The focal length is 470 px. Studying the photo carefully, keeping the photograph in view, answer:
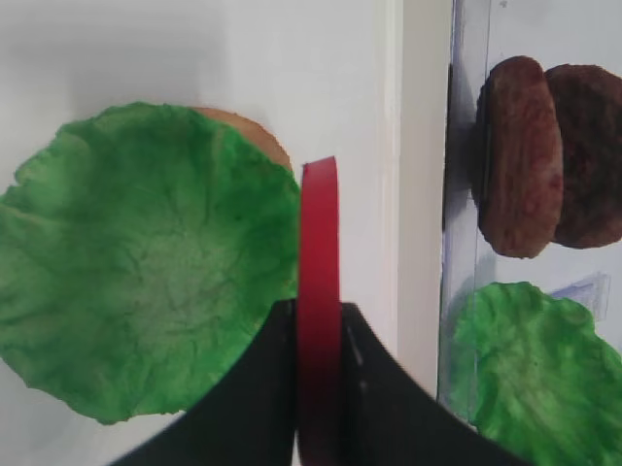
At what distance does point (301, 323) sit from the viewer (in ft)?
0.313

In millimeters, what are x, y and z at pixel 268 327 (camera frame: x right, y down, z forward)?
(-9, 25, 101)

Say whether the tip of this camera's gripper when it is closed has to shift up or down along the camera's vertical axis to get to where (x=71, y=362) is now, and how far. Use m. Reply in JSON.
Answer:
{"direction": "down", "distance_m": 0.024}

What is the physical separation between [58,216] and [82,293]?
2.8cm

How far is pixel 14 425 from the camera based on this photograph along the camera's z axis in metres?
0.174

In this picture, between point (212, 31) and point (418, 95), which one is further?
point (418, 95)

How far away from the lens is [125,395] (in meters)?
0.175

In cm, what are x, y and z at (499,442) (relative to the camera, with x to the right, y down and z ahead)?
(11.4, 14.2, 29.4)

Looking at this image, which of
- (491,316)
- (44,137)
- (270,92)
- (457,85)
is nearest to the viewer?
(44,137)

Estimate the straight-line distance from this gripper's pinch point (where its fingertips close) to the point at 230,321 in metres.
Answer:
0.079

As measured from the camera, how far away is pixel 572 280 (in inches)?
14.08

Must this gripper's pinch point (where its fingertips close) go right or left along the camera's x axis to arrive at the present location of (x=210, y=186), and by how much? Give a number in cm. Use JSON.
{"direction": "left", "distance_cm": 3.8}

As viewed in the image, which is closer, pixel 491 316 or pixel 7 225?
pixel 7 225

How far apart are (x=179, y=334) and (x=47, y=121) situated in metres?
0.088

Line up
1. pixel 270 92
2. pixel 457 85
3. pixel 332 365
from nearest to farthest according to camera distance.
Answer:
pixel 332 365 < pixel 270 92 < pixel 457 85

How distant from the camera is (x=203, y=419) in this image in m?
0.069

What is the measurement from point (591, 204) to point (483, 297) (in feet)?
0.296

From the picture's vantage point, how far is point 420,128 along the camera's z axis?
9.24 inches

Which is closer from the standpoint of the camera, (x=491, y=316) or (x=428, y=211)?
(x=428, y=211)

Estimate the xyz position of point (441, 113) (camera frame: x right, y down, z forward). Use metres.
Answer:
(0.061, -0.047, 0.226)

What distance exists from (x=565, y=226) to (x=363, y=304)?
0.345 feet

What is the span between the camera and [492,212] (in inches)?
8.97

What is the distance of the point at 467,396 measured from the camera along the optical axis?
29.3cm

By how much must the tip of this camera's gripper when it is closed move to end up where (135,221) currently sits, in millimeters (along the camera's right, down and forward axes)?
(-62, -24, 44)

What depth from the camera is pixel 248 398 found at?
75 mm

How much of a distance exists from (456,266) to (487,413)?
0.100 meters

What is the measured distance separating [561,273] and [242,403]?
335 millimetres
